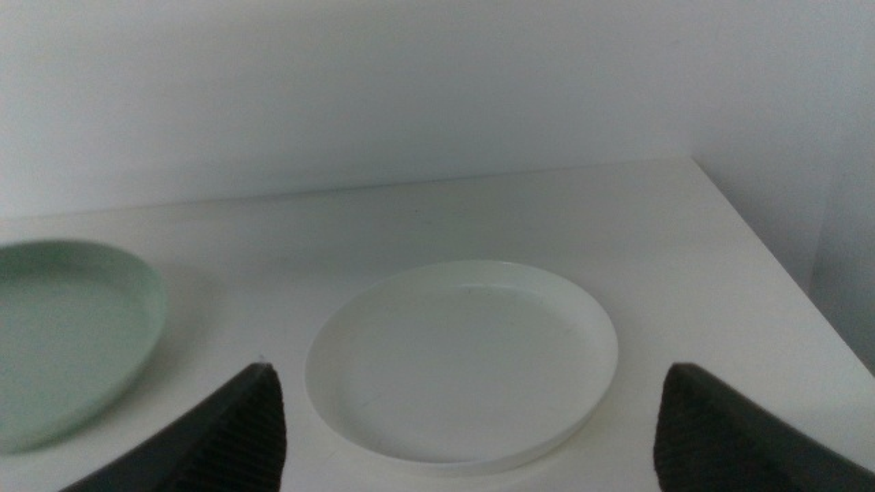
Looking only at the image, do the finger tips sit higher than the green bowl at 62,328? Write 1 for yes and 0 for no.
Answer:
0.
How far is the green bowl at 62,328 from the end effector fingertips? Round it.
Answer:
Approximately 45 centimeters.
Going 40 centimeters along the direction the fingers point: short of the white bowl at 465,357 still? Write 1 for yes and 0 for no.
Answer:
0
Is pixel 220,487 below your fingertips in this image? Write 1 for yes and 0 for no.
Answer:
1.
